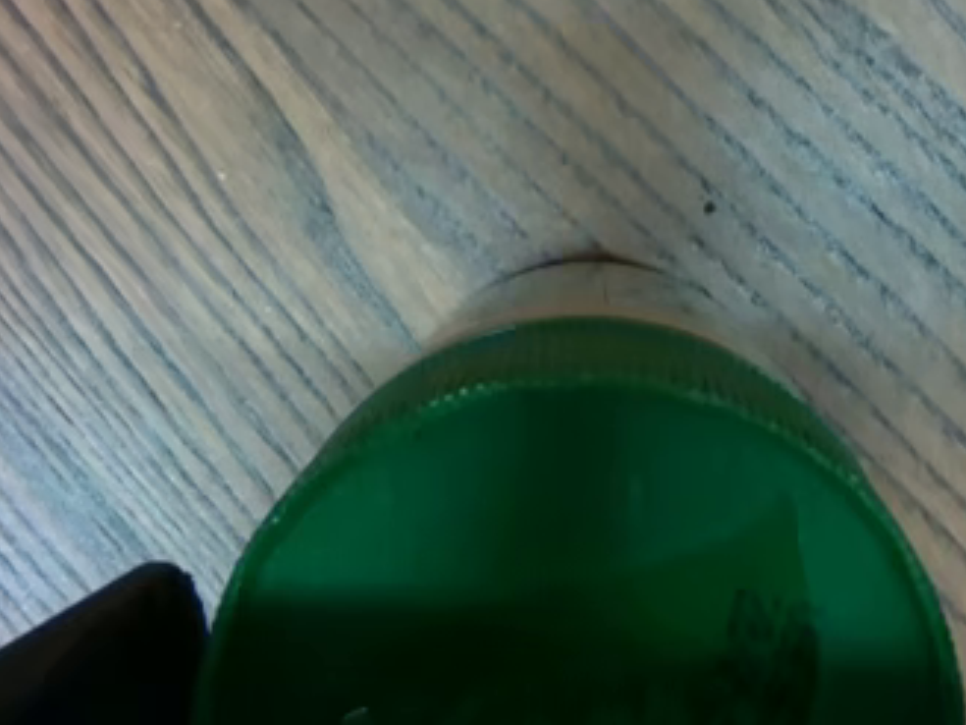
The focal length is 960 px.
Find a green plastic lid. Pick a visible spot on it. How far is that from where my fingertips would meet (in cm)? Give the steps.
Where the fingertips would meet: pixel (599, 618), depth ≈ 9.5 cm
Green plastic lid: pixel (581, 596), depth ≈ 8.0 cm
Ahead = object depth − fingertip depth = 8.0 − 9.5 = -1.5 cm
Right of the fingertips ≈ -0.1 cm
Down from the fingertips ≈ -0.7 cm
Total distance = √(ahead² + right² + down²) = √((-1.5)² + (-0.1)² + (-0.7)²) = 1.7 cm
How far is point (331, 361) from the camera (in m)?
0.164
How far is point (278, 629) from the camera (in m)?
0.079
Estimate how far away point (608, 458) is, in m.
0.079
